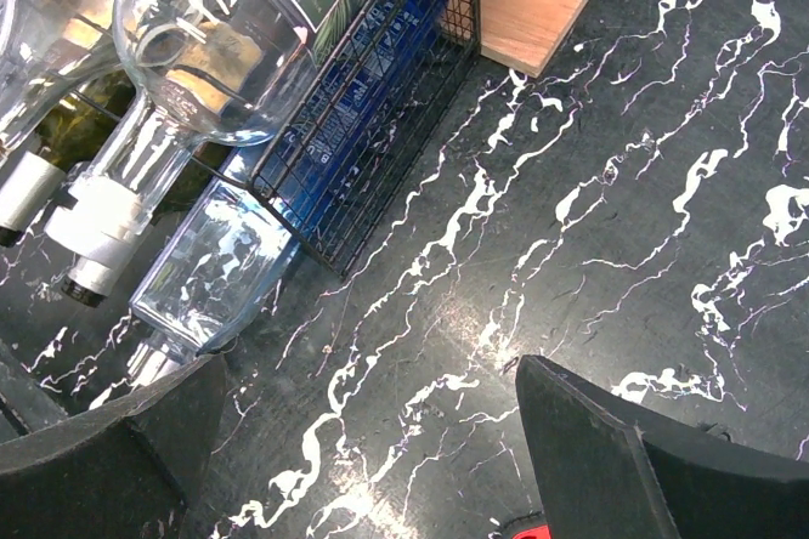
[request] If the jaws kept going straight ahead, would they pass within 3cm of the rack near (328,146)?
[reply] No
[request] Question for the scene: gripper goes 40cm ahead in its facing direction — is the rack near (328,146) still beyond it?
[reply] No
